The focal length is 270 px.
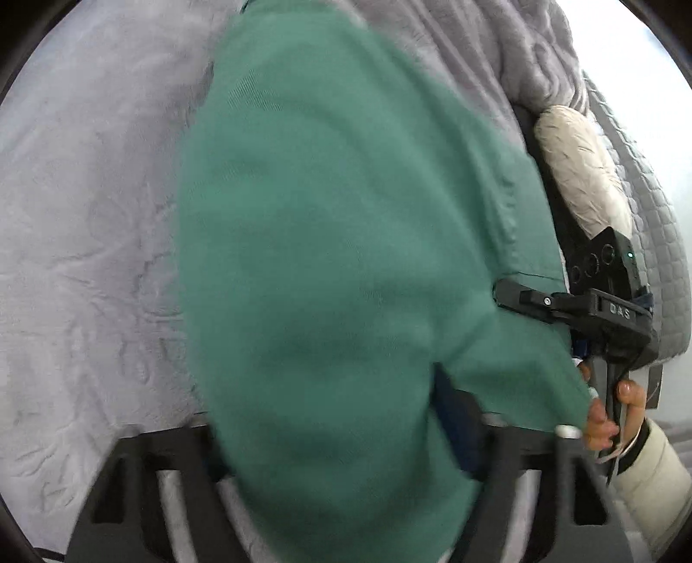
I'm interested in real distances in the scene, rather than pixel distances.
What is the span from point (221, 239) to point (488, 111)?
14.07 inches

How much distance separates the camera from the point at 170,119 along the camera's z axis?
10.0cm

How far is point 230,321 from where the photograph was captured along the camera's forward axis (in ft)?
0.252

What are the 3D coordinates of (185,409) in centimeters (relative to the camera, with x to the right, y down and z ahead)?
(-7.9, 5.6, 10.6)

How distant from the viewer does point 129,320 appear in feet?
0.323

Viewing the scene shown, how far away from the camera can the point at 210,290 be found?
76 mm

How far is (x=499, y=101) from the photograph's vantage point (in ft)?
0.893

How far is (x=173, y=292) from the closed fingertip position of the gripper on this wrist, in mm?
93

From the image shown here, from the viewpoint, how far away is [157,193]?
0.336 feet

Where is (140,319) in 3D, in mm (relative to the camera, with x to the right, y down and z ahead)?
(-100, 12, 102)

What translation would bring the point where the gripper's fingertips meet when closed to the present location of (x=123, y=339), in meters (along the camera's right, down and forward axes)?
(-0.109, -0.013, -0.035)

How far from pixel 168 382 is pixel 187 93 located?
0.164 metres

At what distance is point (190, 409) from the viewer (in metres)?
0.107

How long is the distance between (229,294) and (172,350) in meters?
0.064

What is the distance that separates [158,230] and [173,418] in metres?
0.093

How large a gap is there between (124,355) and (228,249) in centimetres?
8.5

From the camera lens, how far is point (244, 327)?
7.8 centimetres

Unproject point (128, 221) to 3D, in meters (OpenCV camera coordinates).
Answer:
(-0.108, -0.036, 0.097)

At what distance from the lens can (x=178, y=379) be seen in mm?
108

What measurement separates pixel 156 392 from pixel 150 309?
0.133 ft
